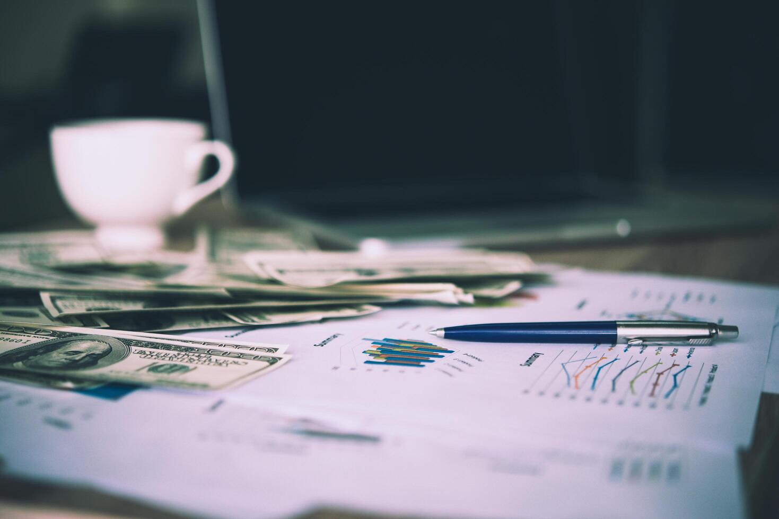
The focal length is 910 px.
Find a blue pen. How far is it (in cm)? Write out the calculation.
Location: (594, 332)
Opposite edges: (430, 332), (736, 332)
Apparent span = 736 − 430 = 306 px
Real span ≈ 12.5 cm
Depth = focal length × real span / apparent span = 910 × 12.5 / 306 = 37.2 cm
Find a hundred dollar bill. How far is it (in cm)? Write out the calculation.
Location: (164, 303)
Opposite edges: (45, 303), (386, 298)
Apparent span = √((386 − 45)² + (303 − 298)²) = 341 px
Real span ≈ 15.6 cm
Depth = focal length × real span / apparent span = 910 × 15.6 / 341 = 41.6 cm
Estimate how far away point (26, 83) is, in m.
0.68
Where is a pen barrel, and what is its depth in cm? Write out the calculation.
Location: (537, 333)
Opposite edges: (444, 333), (615, 331)
Apparent span = √((615 − 444)² + (333 − 331)²) = 171 px
Real span ≈ 7.0 cm
Depth = focal length × real span / apparent span = 910 × 7.0 / 171 = 37.3 cm
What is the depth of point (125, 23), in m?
0.76
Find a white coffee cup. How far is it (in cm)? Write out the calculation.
Location: (134, 175)
Opposite edges: (57, 178), (233, 169)
Apparent span = √((233 − 57)² + (178 − 169)²) = 176 px
Real span ≈ 11.5 cm
Depth = focal length × real span / apparent span = 910 × 11.5 / 176 = 59.5 cm
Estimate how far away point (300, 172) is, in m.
0.71
